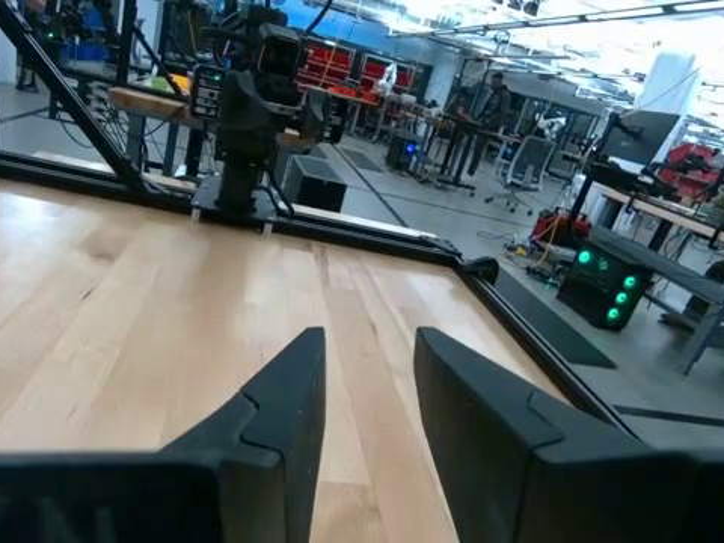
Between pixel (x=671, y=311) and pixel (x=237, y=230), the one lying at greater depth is pixel (x=671, y=311).
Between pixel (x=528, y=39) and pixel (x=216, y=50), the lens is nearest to pixel (x=216, y=50).
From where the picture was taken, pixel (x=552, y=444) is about 62 mm away.
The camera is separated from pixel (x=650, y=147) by 4004 mm.
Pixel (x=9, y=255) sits 467 mm from the camera.
